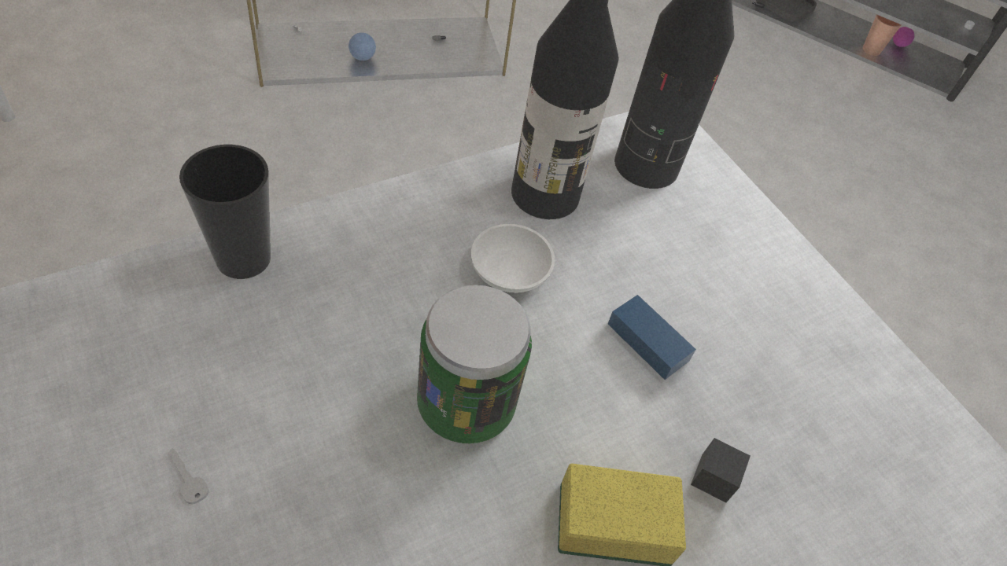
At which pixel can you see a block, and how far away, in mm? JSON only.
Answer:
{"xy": [651, 336], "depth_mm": 738}

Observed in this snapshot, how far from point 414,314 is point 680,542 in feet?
1.024

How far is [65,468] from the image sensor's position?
619 millimetres

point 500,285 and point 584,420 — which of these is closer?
point 584,420

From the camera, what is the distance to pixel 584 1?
66.3 cm

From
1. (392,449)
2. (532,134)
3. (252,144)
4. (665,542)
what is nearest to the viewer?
(665,542)

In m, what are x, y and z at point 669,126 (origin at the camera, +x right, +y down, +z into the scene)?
(0.173, -0.162, 0.819)

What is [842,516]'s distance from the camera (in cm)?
67.3

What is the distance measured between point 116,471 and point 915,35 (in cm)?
250.5

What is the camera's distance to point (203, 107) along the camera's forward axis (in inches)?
71.85

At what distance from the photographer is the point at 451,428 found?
2.126 feet

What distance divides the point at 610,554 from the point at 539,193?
367 millimetres

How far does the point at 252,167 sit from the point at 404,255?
0.556 ft

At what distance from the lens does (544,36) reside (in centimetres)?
70.8

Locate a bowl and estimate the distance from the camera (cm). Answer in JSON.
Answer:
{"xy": [512, 258], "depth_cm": 79.9}

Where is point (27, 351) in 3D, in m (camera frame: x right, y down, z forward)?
(-0.409, 0.059, 0.677)

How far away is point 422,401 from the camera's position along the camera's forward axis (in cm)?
65.5

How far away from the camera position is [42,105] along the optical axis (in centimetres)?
176.7

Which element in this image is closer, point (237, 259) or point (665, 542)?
point (665, 542)
